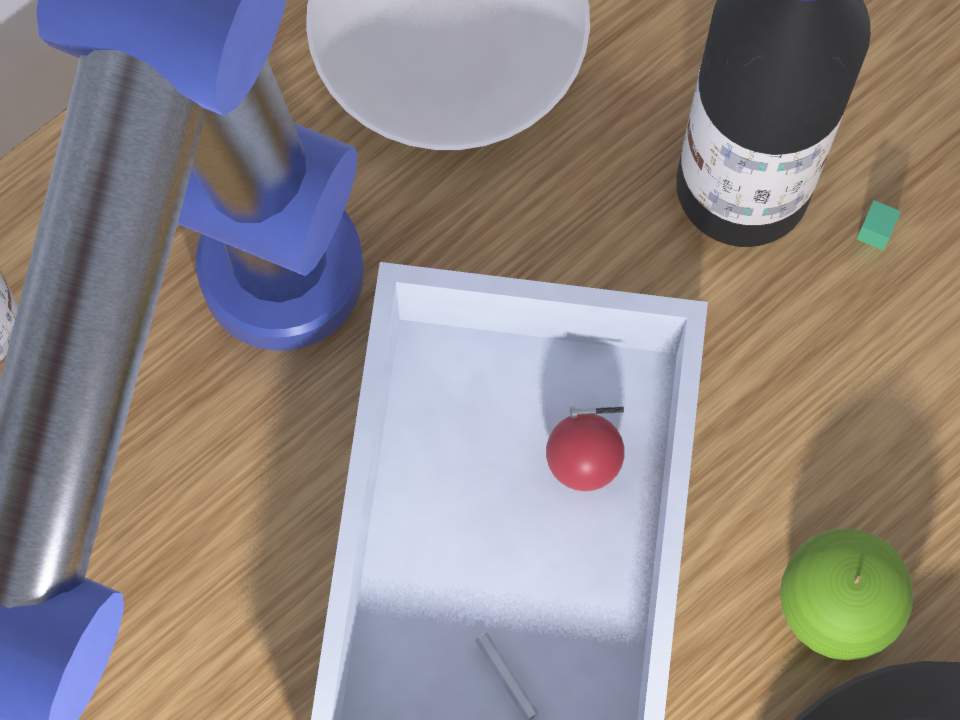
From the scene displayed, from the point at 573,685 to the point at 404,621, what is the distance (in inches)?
4.32

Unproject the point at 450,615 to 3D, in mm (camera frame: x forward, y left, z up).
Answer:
(1408, 18, -156)

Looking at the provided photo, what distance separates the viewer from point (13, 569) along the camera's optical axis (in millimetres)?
1056

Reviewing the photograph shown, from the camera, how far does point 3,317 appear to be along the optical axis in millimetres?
1417

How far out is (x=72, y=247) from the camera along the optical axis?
3.349 feet

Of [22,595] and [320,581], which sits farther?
[320,581]

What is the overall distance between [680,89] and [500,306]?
0.213m

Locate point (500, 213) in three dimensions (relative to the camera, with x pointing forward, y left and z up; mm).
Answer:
(1489, -13, 95)

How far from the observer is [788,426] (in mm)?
1447

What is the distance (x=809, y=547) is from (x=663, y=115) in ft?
1.036

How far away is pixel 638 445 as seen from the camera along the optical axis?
4.725 feet

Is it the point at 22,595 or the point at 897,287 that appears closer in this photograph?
the point at 22,595

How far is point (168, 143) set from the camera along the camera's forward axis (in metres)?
1.015

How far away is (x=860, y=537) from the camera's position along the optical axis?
1364 mm

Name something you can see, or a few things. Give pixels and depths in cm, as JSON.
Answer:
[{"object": "bolt", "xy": [594, 411], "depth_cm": 140.3}]

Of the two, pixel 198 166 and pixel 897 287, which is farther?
pixel 897 287

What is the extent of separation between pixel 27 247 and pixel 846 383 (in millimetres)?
530

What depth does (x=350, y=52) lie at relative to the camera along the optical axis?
150.6 centimetres
